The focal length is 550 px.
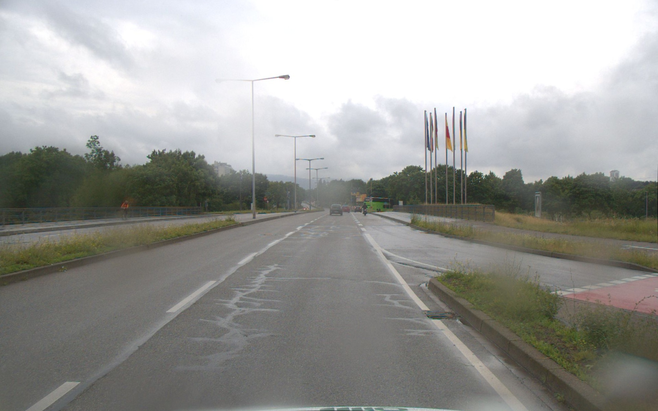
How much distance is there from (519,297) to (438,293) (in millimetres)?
2379

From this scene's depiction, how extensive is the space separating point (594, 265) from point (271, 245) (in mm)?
9896

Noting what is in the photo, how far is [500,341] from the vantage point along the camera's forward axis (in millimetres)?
6251

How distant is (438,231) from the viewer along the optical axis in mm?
28578

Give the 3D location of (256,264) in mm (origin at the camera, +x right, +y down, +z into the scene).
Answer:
(-1824, 1406, 13041)

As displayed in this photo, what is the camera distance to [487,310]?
719cm

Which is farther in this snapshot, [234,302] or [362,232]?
[362,232]

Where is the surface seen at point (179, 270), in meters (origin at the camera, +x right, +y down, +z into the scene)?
(-3.28, 1.38, 11.70)

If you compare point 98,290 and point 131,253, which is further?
point 131,253

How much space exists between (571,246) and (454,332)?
13226 millimetres

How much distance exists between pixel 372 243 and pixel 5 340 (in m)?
15.7

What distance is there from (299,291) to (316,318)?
2.21 metres

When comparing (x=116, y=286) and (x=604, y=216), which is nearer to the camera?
(x=116, y=286)

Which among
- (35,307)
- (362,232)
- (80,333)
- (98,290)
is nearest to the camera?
(80,333)

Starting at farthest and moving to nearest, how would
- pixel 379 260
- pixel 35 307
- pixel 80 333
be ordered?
pixel 379 260 → pixel 35 307 → pixel 80 333

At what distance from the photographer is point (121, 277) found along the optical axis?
10746 mm

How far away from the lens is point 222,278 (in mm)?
10831

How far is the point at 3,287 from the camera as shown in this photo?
9280mm

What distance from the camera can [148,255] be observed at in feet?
48.9

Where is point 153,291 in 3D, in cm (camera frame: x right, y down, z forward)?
(-294, 139, 897)

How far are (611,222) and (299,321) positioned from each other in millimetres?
23216

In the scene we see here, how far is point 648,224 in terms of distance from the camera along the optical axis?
23916 mm

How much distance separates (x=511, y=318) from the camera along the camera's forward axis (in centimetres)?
663
